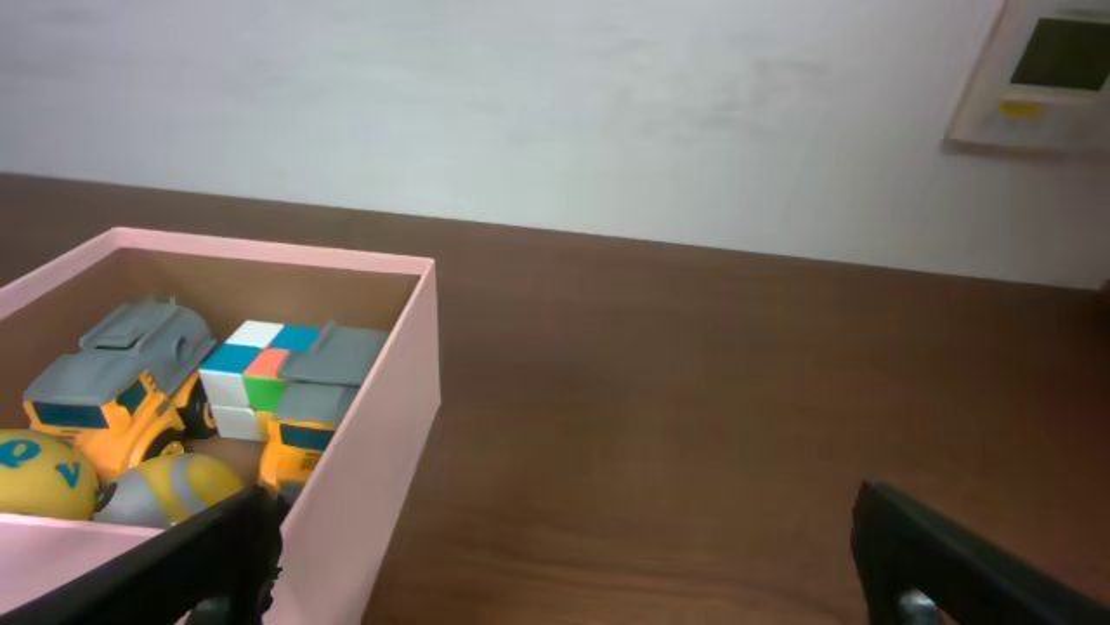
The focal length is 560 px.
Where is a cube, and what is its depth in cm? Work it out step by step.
Pixel: (229, 361)
Endpoints: (220, 405), (234, 344)
Size in pixels = √((234 - 220)² + (405 - 344)²) = 63 px
Actual size ≈ 3.4 cm
Distance from the camera = focal length · actual size / size in pixels = 560 · 3.4 / 63 = 30.2 cm
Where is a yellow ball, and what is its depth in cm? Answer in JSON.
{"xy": [47, 474], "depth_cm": 21.8}
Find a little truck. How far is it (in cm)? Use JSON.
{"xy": [117, 400], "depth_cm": 26.2}
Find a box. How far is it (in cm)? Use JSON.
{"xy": [236, 278], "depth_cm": 33.0}
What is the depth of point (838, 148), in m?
0.554
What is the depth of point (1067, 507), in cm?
33.5
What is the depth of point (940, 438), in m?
0.378
